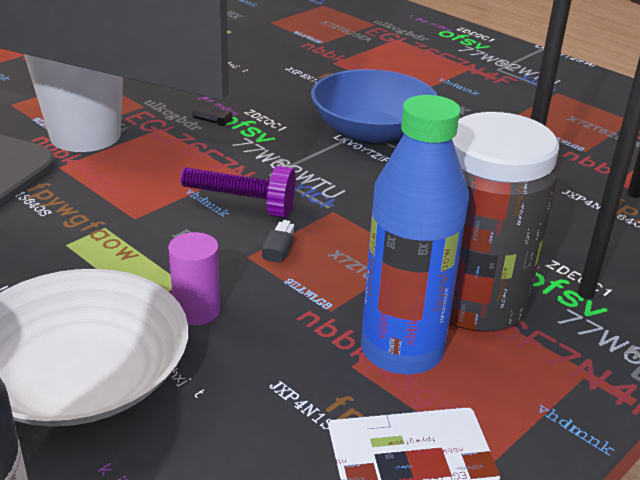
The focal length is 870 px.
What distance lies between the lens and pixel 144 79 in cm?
54.0

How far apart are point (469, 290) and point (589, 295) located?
0.107m

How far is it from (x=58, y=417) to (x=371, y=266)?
19.2cm

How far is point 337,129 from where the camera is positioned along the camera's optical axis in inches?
29.98

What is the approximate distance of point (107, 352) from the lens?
0.534 m

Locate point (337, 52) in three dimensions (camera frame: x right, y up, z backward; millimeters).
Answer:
(19, 204, -947)

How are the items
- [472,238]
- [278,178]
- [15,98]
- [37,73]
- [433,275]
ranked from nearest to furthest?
[433,275], [472,238], [278,178], [37,73], [15,98]

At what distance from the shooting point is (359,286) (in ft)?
1.986

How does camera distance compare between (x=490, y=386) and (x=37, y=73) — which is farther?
(x=37, y=73)

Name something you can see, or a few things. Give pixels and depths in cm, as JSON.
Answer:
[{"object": "hex key", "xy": [213, 116], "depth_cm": 79.5}, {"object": "cylinder", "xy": [195, 276], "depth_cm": 54.3}]

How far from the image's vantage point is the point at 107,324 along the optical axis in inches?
21.75

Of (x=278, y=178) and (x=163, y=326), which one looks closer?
(x=163, y=326)

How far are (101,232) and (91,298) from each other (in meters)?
0.100

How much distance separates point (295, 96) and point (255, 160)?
133 millimetres

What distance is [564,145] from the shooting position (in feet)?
2.592

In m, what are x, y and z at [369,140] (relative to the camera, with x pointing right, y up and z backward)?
(0.043, 0.087, -0.759)

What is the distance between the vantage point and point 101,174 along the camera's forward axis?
2.350ft

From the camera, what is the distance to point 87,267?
61.1 cm
